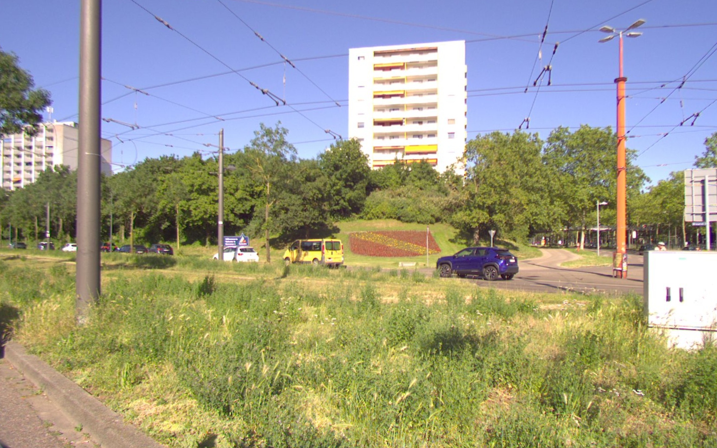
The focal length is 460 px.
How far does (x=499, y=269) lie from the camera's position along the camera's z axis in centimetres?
2073

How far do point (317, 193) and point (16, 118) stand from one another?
96.3 ft

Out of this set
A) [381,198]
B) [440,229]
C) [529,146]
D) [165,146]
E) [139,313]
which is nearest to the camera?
[139,313]

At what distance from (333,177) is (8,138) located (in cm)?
3800

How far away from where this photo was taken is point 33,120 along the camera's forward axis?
15.9 m

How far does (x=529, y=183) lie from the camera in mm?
68608

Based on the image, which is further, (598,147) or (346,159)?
(598,147)

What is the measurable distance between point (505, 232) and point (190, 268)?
3530 centimetres

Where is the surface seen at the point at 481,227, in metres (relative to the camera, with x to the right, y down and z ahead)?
(13.92, 0.41, 51.68)

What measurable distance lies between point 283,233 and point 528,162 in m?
45.8

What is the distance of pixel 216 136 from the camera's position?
95.2 ft

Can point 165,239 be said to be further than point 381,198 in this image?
Yes

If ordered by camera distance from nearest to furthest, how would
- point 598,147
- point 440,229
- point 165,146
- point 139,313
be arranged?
1. point 139,313
2. point 165,146
3. point 440,229
4. point 598,147

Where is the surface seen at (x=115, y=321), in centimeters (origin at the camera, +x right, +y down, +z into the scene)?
(-364, 142, 700)

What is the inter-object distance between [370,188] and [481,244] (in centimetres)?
1792

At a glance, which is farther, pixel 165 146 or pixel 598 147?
pixel 598 147

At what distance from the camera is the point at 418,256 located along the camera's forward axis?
42.6 m

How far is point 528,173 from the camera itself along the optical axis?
2810 inches

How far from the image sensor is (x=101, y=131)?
7396mm

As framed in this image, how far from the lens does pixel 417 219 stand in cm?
5288

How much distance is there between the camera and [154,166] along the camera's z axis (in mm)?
61811

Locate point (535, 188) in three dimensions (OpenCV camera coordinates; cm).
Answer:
(2697, -529, 6932)

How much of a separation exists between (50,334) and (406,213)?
156 feet
